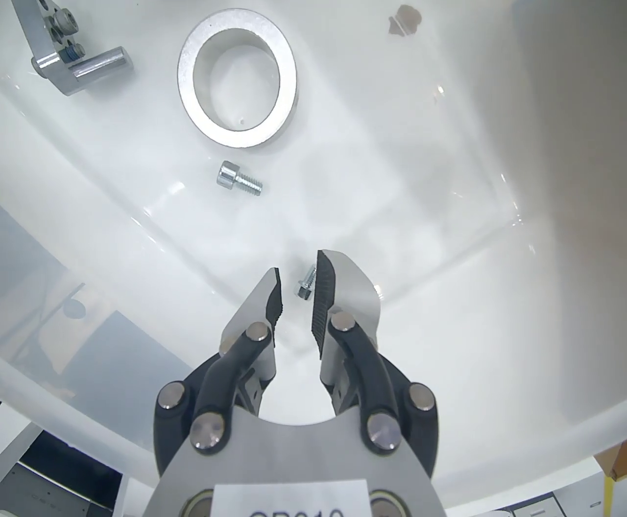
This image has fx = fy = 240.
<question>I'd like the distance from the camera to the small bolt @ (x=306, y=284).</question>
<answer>Approximately 15.8 cm.</answer>
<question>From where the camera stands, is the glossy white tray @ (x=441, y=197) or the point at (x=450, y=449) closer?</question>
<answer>The glossy white tray @ (x=441, y=197).</answer>
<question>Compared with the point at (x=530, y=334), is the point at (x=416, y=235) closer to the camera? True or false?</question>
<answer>True.</answer>
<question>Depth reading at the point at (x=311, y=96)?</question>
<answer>Approximately 11.3 cm.</answer>
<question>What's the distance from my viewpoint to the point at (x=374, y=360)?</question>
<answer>Approximately 7.2 cm.</answer>
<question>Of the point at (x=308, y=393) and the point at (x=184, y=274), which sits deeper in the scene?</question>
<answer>The point at (x=308, y=393).</answer>
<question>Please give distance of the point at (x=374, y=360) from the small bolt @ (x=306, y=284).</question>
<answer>Approximately 8.9 cm.</answer>
